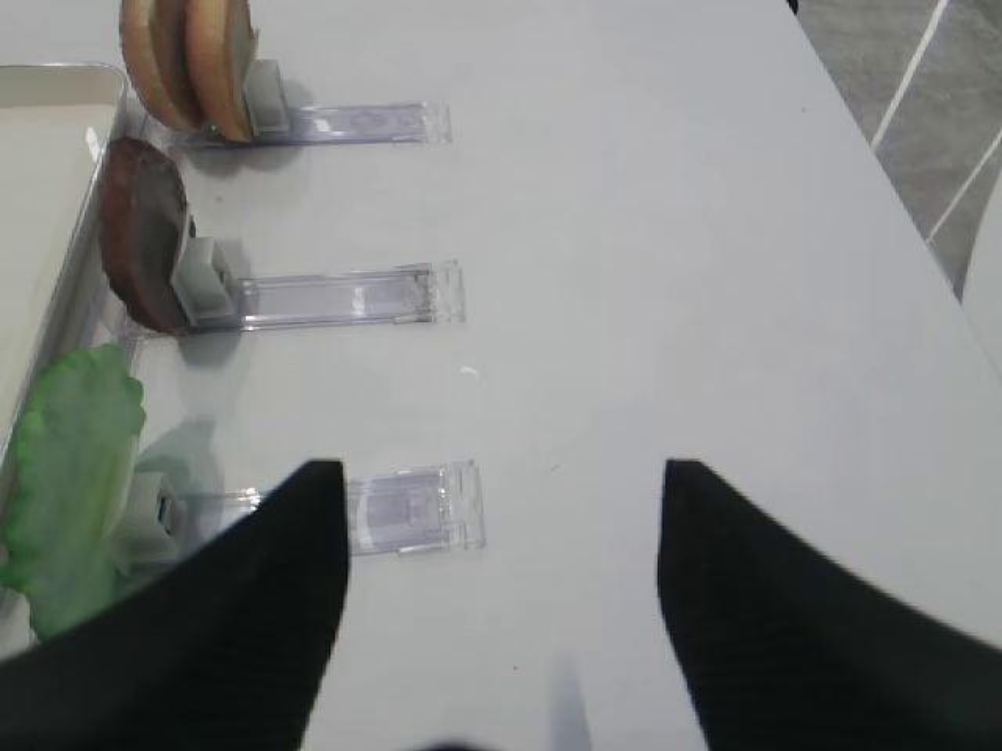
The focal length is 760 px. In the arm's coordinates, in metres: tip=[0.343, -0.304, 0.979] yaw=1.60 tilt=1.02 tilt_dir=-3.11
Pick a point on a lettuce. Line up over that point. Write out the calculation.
Lettuce: pixel (71, 471)
Spot straight below the gripper: (496, 749)
Error right in the picture ~ -0.144 m
Error up in the picture ~ 0.071 m
Picture right, in the arm's axes = (cos(yaw), sin(yaw)) = (cos(1.60), sin(1.60)) = (-0.029, 1.000)
Picture up, in the arm's axes = (-sin(yaw), cos(yaw)) = (-1.000, -0.029)
Move = error right * picture right + error up * picture up = -0.144 * (-0.029, 1.000) + 0.071 * (-1.000, -0.029) = (-0.067, -0.146) m
Goal = tip + move = (0.343, -0.304) + (-0.067, -0.146) = (0.276, -0.450) m
Length of the move = sqrt((-0.067)**2 + (-0.146)**2) = 0.161 m
Lined up already (within 0.02 m)? 0.161 >= 0.02, so no
